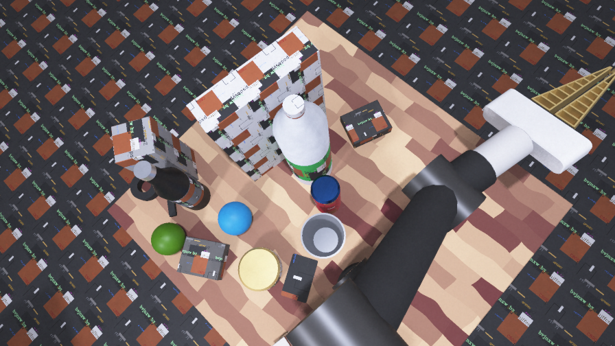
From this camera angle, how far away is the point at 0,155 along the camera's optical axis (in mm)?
1845

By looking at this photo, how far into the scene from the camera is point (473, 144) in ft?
2.590

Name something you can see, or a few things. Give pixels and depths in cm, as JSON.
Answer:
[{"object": "plug", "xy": [171, 209], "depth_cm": 80.7}, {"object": "card", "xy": [299, 278], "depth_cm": 75.4}, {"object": "bottle", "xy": [303, 138], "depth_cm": 55.6}, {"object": "box", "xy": [151, 147], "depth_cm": 63.9}]

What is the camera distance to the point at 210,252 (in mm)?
753

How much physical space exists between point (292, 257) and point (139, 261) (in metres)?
1.151

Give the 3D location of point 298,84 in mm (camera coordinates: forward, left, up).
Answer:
(585, 13, 139)

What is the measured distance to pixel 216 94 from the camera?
540mm

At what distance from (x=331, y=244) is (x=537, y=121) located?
422 millimetres

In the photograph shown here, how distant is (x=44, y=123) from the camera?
1.868 m

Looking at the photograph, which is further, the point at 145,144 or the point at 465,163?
the point at 145,144

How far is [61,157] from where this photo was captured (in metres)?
1.811

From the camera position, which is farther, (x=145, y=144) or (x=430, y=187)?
(x=145, y=144)

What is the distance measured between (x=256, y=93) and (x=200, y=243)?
14.65 inches

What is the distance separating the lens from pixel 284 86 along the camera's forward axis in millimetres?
561

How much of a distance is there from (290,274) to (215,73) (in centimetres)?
136.4

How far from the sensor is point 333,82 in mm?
857

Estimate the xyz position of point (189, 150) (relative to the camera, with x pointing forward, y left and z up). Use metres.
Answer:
(0.816, 0.259, 0.050)
